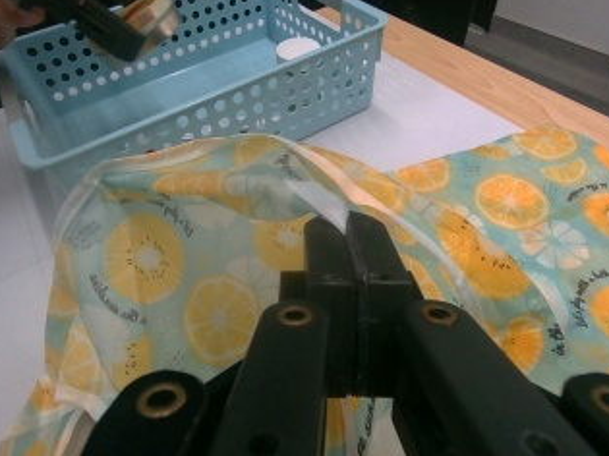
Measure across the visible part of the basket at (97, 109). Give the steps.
Actual span ≈ 28.8 cm
Edge pixels: (8, 118), (381, 33)
Span in pixels = √((381 − 8)² + (118 − 33)²) = 383 px
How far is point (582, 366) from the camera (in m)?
0.229
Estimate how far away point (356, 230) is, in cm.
10.2
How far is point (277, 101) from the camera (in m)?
0.332
